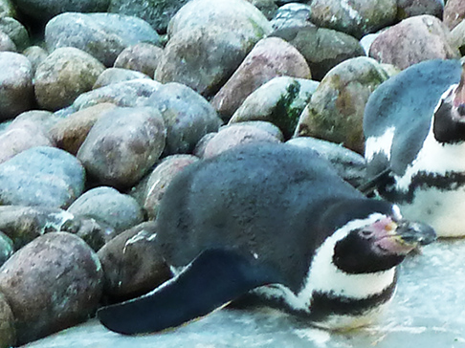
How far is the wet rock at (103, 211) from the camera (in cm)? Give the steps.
Opposite edges: (80, 196), (141, 222)
Actual size ≈ 18.7 cm
Apparent size = √((141 − 80)² + (222 − 196)²) = 66 px
Focal length ≈ 2640 px
Depth = focal length × actual size ÷ apparent size = 2640 × 18.7 ÷ 66 = 748.0 cm
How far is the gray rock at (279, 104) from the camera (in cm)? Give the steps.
Opposite edges: (229, 124), (318, 82)
Actual size ≈ 31.6 cm
Apparent size = √((318 − 229)² + (124 − 82)²) = 98 px
Depth = focal length × actual size ÷ apparent size = 2640 × 31.6 ÷ 98 = 851.3 cm
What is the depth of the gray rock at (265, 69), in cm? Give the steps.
Opposite edges: (212, 103), (302, 55)
Actual size ≈ 35.3 cm
Apparent size = √((302 − 212)² + (103 − 55)²) = 102 px
Depth = focal length × actual size ÷ apparent size = 2640 × 35.3 ÷ 102 = 913.6 cm
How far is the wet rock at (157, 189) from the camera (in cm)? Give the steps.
Opposite edges: (193, 155), (145, 218)
Actual size ≈ 22.9 cm
Apparent size = √((193 − 145)² + (218 − 155)²) = 79 px
Depth = focal length × actual size ÷ apparent size = 2640 × 22.9 ÷ 79 = 765.3 cm
